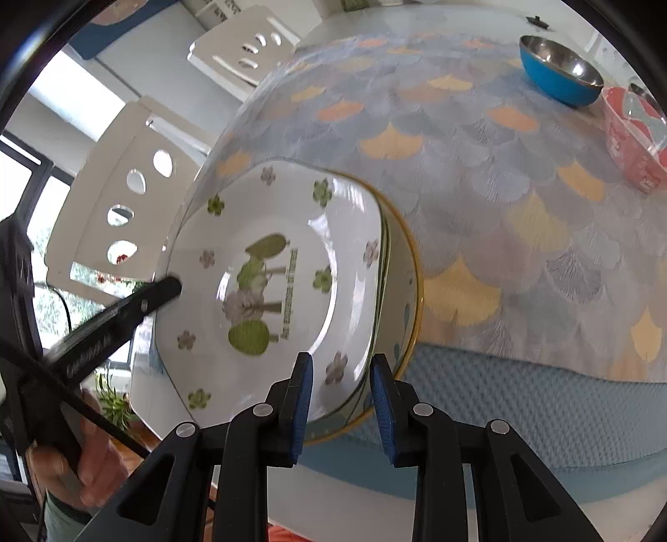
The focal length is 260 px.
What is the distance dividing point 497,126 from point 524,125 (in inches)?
1.40

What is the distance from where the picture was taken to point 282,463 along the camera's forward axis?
0.063 m

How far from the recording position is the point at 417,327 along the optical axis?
0.128 meters

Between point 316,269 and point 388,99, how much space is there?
8.78 inches

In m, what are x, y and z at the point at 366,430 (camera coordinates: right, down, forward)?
(0.020, 0.088, 0.152)

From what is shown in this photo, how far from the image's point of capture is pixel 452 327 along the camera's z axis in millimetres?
149

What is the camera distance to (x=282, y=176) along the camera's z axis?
167mm

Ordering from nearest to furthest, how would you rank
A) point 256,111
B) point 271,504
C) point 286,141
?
point 271,504 < point 286,141 < point 256,111

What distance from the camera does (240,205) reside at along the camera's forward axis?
0.186 m

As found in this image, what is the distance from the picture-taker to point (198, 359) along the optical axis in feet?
0.555

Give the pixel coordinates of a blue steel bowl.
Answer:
(559, 70)

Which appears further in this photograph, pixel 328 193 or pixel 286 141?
pixel 286 141

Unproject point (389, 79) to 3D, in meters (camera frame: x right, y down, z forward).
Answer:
(0.069, -0.273, 0.232)

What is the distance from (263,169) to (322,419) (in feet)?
0.567

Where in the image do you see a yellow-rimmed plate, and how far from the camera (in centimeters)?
[411, 300], 12.9 centimeters

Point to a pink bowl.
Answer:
[633,133]

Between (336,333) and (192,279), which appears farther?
(192,279)

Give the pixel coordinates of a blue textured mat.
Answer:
[520, 395]

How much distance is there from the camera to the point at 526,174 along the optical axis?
0.152m

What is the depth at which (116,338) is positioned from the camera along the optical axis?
97 millimetres

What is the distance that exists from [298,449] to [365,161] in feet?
0.717
